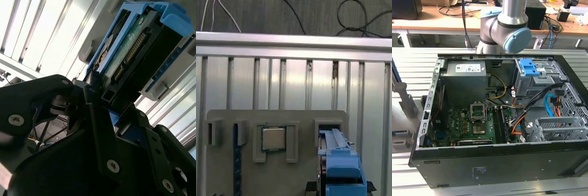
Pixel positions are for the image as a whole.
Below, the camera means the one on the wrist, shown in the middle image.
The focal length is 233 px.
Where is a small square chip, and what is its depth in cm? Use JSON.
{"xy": [273, 138], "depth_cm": 33.3}
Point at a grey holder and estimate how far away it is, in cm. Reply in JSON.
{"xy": [225, 129], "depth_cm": 34.1}
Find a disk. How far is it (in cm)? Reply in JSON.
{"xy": [342, 182], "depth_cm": 12.4}
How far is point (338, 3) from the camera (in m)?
1.215
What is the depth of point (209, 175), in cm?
34.2
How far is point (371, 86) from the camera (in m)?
0.358
